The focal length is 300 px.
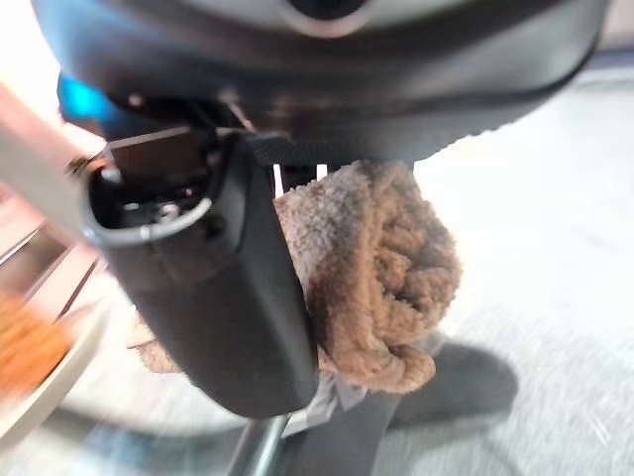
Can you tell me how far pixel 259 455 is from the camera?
0.461ft

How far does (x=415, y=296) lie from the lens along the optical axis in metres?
0.082

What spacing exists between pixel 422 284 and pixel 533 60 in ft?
0.175

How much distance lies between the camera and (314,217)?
0.090 m

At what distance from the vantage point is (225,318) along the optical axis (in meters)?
0.067

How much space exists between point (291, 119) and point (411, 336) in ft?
0.211

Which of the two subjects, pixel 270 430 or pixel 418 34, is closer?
pixel 418 34

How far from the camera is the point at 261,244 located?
2.59 inches

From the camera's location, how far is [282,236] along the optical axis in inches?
3.04

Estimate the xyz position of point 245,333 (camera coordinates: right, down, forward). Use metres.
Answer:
(-0.016, 0.021, 0.071)

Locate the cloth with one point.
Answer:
[381,287]

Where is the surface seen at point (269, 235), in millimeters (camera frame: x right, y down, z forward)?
(-10, -2, 70)

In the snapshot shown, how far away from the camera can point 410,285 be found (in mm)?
83

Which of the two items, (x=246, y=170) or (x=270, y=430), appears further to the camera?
(x=270, y=430)

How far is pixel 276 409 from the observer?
0.281ft

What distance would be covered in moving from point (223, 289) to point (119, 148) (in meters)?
0.033

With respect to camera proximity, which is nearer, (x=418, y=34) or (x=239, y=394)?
(x=418, y=34)

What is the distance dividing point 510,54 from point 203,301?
0.071 meters
